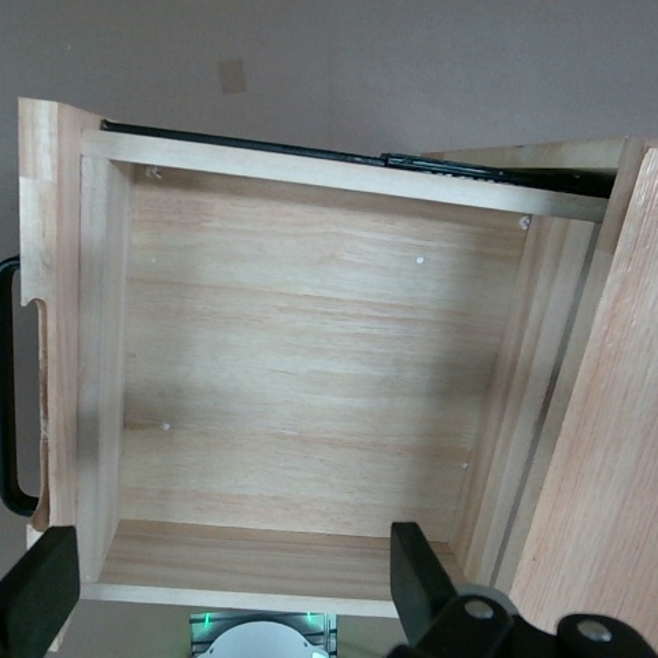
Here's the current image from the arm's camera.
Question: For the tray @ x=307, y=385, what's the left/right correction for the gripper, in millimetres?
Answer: right 40

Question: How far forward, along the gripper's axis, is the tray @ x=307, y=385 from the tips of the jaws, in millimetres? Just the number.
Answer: 216

